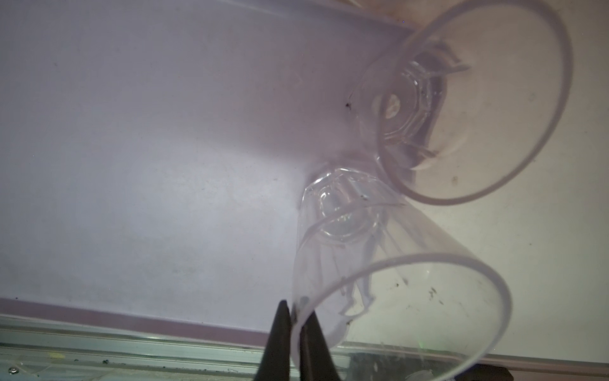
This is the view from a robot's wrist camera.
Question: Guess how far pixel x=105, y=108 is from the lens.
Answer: 14.2 cm

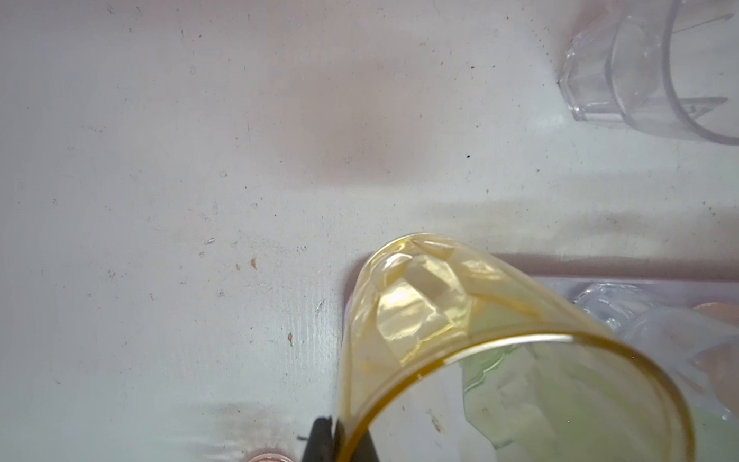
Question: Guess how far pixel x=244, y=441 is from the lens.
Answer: 28.8 cm

